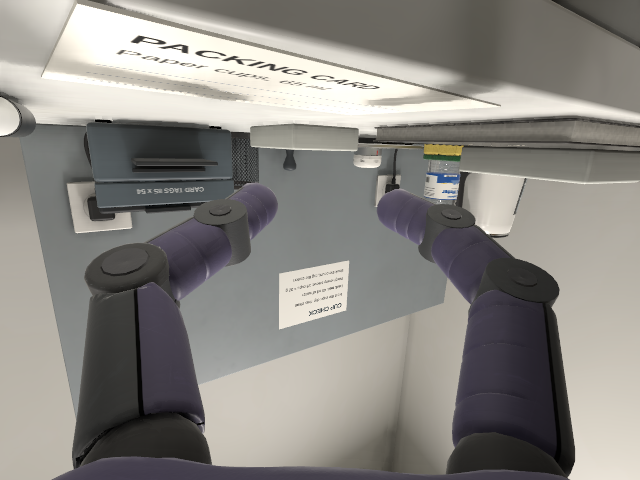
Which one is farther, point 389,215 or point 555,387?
point 389,215

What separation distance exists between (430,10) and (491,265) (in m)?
0.064

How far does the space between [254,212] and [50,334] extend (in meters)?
0.964

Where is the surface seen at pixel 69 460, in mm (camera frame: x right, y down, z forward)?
(-678, 597, 907)

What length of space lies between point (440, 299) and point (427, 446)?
2.786ft

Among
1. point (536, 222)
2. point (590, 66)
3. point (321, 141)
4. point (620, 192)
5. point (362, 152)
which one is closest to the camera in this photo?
point (590, 66)

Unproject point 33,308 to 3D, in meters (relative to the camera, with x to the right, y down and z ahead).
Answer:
(-0.666, 0.159, 0.779)

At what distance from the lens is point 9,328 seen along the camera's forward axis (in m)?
0.764

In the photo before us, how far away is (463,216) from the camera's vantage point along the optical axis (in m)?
0.115

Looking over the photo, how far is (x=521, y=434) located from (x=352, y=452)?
1.820 meters

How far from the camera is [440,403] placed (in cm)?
147.1

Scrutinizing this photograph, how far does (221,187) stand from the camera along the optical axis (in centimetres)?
39.5

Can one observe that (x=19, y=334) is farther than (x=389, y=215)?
Yes

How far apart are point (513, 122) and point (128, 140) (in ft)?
1.098

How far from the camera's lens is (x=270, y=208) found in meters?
0.127

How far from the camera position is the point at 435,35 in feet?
0.239

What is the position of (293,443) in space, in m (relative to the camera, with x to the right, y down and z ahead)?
(-0.107, 0.824, 1.357)

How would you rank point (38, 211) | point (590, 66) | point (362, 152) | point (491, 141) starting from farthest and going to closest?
point (362, 152)
point (38, 211)
point (491, 141)
point (590, 66)

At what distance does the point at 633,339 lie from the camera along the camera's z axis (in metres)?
0.886

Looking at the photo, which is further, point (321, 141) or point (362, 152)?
point (362, 152)

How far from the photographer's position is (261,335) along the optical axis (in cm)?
81.6

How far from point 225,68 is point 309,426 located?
153.8cm

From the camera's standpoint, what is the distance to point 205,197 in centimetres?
38.8
